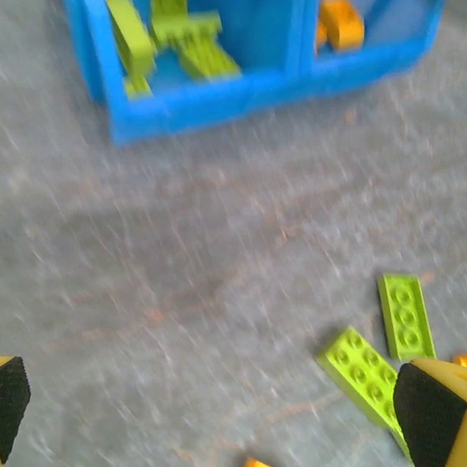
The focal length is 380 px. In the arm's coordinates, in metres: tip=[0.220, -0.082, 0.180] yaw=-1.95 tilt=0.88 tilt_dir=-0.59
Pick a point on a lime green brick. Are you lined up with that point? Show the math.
Lime green brick: at (169, 29)
Where the gripper would land if it went straight down: (154, 389)
Offset right in the picture ≈ -0.003 m
Offset up in the picture ≈ 0.285 m
Picture right, in the arm's axes = (cos(yaw), sin(yaw)) = (cos(-1.95), sin(-1.95)) = (-0.370, -0.929)
Picture up, in the arm's axes = (-sin(yaw), cos(yaw)) = (0.929, -0.370)
Move = offset right × picture right + offset up × picture up = -0.003 × (-0.370, -0.929) + 0.285 × (0.929, -0.370) = (0.266, -0.103) m
Target = tip + move = (0.220, -0.082) + (0.266, -0.103) = (0.486, -0.185) m
Length of the move = √(0.266² + (-0.103)²) = 0.285 m
Lined up (within 0.02 m)? 0.285 ≥ 0.02, so no
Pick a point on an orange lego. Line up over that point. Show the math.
Orange lego: at (342, 21)
Where the gripper would land if it went straight down: (154, 389)
Offset right in the picture ≈ 0.173 m
Offset up in the picture ≈ 0.344 m
Picture right, in the arm's axes = (cos(yaw), sin(yaw)) = (cos(-1.95), sin(-1.95)) = (-0.370, -0.929)
Picture up, in the arm's axes = (-sin(yaw), cos(yaw)) = (0.929, -0.370)
Move = offset right × picture right + offset up × picture up = 0.173 × (-0.370, -0.929) + 0.344 × (0.929, -0.370) = (0.256, -0.288) m
Target = tip + move = (0.220, -0.082) + (0.256, -0.288) = (0.476, -0.370) m
Length of the move = √(0.256² + (-0.288)²) = 0.385 m
Lined up already (within 0.02 m)? 0.385 ≥ 0.02, so no
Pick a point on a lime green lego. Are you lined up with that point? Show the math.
Lime green lego: at (408, 328)
Where the gripper would land if it went straight down: (154, 389)
Offset right in the picture ≈ 0.192 m
Offset up in the picture ≈ 0.042 m
Picture right, in the arm's axes = (cos(yaw), sin(yaw)) = (cos(-1.95), sin(-1.95)) = (-0.370, -0.929)
Picture up, in the arm's axes = (-sin(yaw), cos(yaw)) = (0.929, -0.370)
Move = offset right × picture right + offset up × picture up = 0.192 × (-0.370, -0.929) + 0.042 × (0.929, -0.370) = (-0.032, -0.194) m
Target = tip + move = (0.220, -0.082) + (-0.032, -0.194) = (0.188, -0.276) m
Length of the move = √((-0.032)² + (-0.194)²) = 0.197 m
Lined up (within 0.02 m)? 0.197 ≥ 0.02, so no
